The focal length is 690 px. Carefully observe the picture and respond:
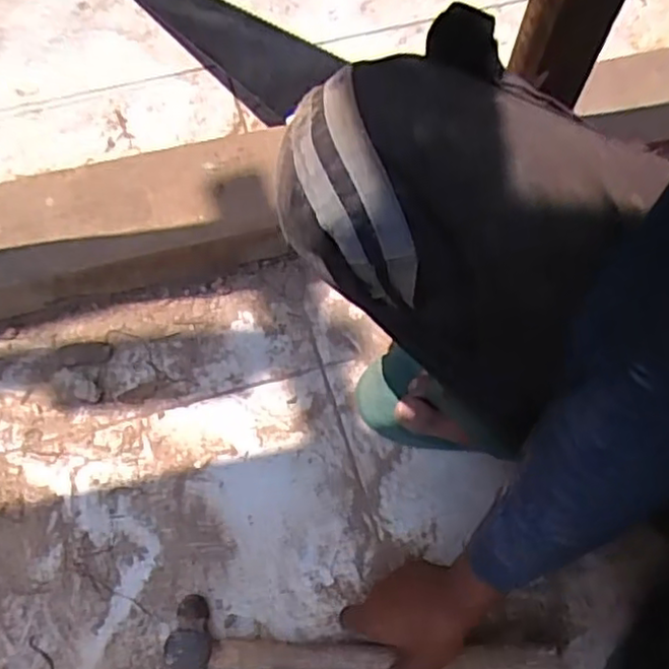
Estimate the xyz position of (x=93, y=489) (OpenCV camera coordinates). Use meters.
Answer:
(-0.228, 0.152, 0.646)

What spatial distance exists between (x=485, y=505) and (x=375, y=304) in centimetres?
32.2

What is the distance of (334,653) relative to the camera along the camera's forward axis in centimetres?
55.8

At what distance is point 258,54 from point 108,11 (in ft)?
0.692

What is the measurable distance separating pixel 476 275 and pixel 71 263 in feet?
1.511

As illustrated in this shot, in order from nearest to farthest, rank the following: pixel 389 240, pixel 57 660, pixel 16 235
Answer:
pixel 389 240 → pixel 57 660 → pixel 16 235

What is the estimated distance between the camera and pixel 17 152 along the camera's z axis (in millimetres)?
812

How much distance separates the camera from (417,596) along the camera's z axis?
1.694ft

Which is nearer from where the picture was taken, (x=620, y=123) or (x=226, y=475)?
(x=226, y=475)

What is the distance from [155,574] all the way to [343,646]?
7.25 inches

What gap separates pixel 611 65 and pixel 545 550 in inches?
21.99

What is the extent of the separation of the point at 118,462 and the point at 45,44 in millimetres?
525

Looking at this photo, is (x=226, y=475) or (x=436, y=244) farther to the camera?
(x=226, y=475)

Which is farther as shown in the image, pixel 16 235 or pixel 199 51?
pixel 199 51

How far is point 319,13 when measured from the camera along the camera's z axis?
0.908 metres

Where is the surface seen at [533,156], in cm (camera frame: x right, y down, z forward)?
(10.5, -8.9, 38.1)

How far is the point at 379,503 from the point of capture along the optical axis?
0.644m

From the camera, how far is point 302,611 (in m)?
0.599

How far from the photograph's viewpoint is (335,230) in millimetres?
367

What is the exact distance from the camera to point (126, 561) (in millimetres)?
613

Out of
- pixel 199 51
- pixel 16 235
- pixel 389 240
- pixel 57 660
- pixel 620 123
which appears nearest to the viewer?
pixel 389 240

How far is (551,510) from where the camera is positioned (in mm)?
423

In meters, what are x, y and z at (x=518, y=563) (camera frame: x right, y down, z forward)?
(0.125, 0.158, 0.452)
